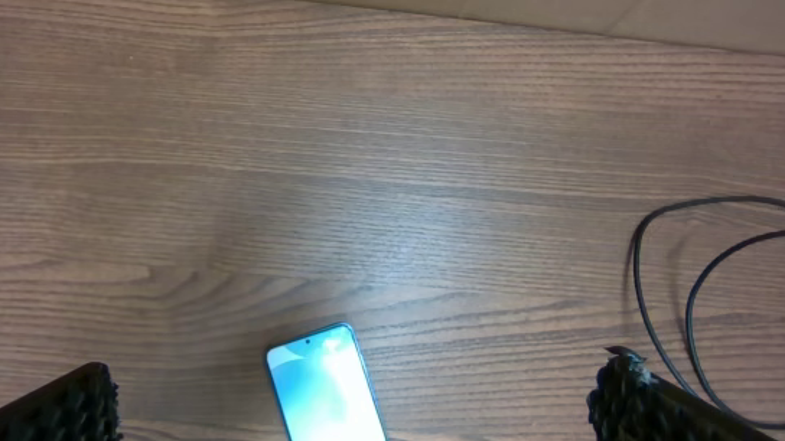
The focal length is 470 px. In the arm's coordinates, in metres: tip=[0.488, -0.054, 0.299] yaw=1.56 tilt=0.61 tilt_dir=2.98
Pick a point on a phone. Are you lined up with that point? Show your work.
Phone: pixel (326, 399)
Spot straight below the gripper: (302, 316)
Gap right in the picture ≈ 0.022 m
Gap up in the picture ≈ -0.067 m
Picture right, in the arm's axes = (cos(yaw), sin(yaw)) = (cos(1.56), sin(1.56)) = (0.011, 1.000)
Picture up, in the arm's axes = (-sin(yaw), cos(yaw)) = (-1.000, 0.011)
Move = gap right × picture right + gap up × picture up = 0.022 × (0.011, 1.000) + (-0.067) × (-1.000, 0.011) = (0.067, 0.021) m
New position = tip + move = (0.488, -0.054) + (0.067, 0.021) = (0.555, -0.033) m
Length of the move = √(0.067² + 0.021²) = 0.070 m
Lined up (within 0.02 m)? 0.070 ≥ 0.02, so no
